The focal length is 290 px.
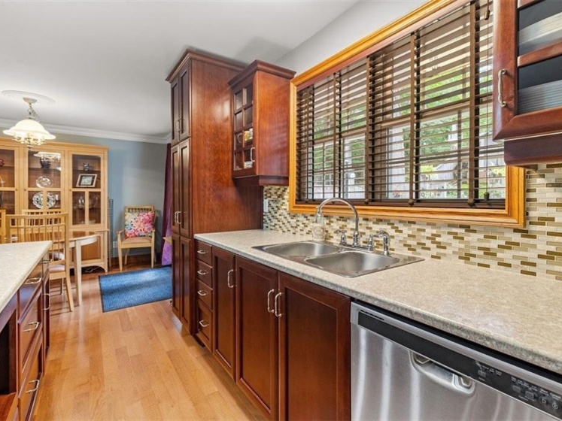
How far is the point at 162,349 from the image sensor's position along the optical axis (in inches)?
90.1

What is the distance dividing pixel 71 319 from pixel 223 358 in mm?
1911

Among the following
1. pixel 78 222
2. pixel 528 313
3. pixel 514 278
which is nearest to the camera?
pixel 528 313

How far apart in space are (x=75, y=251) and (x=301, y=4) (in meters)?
3.28

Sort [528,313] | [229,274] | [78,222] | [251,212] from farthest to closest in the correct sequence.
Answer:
1. [78,222]
2. [251,212]
3. [229,274]
4. [528,313]

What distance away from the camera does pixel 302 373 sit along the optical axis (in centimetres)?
121

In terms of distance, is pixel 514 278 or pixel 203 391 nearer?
pixel 514 278

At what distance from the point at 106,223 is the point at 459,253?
5024 mm

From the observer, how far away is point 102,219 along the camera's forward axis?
15.6ft

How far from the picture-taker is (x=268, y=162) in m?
2.24

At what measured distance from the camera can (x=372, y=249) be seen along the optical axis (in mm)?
1569

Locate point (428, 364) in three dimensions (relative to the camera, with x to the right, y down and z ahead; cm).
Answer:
(41, 42, 77)

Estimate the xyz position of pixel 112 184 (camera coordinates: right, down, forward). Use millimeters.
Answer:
(-2938, -455, 5122)

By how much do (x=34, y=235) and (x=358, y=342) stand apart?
3557 mm

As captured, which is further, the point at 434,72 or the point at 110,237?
the point at 110,237

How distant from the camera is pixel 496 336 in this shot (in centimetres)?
62

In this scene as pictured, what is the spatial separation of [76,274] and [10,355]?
232 cm

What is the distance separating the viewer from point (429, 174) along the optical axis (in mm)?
1443

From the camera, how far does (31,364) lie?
1509mm

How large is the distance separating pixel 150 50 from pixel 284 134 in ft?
4.25

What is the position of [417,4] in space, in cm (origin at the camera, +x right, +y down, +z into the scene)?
(71, -107, 146)

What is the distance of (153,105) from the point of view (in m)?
3.73

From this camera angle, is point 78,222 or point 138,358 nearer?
point 138,358
